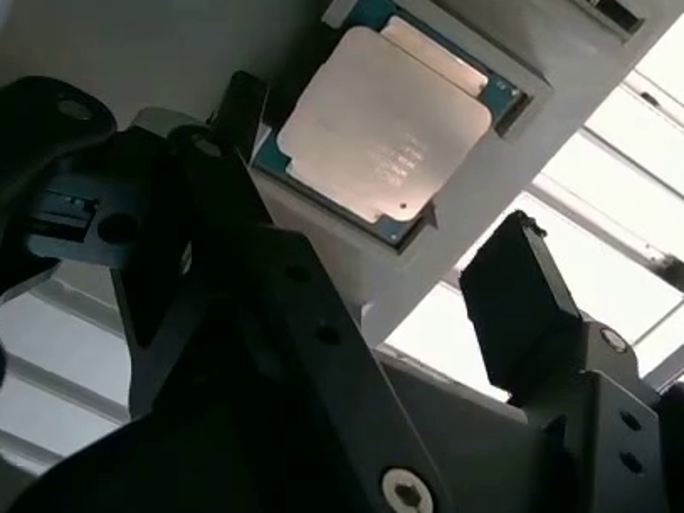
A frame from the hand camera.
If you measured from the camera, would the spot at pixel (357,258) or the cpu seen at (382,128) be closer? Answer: The cpu seen at (382,128)
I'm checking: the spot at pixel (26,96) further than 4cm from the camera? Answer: Yes
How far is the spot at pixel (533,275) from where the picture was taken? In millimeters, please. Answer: 129mm
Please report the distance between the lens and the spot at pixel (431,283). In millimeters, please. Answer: 209mm
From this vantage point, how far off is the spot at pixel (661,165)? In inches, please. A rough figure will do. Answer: 8in
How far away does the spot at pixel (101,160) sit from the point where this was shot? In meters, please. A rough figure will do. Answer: 0.10m
